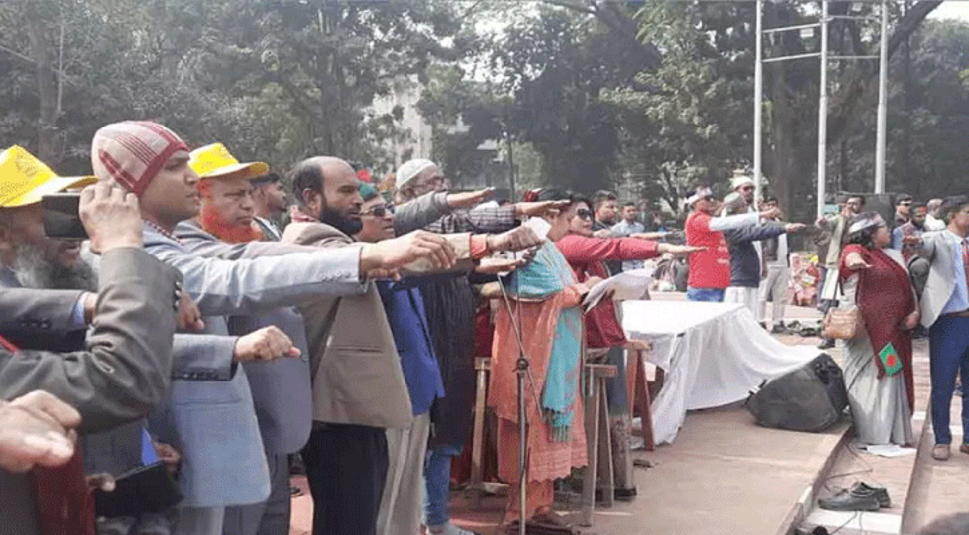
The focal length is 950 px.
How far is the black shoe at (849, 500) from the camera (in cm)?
491.0
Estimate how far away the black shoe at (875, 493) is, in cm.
496.9
